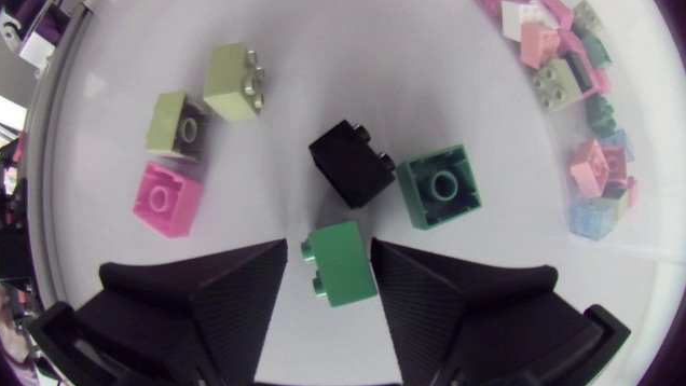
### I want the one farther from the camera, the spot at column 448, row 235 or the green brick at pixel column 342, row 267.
the spot at column 448, row 235

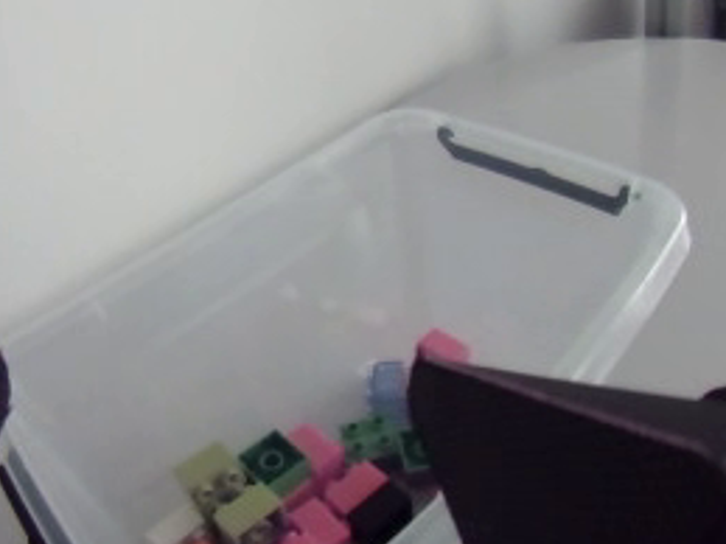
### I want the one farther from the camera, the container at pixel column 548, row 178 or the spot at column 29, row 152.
the spot at column 29, row 152

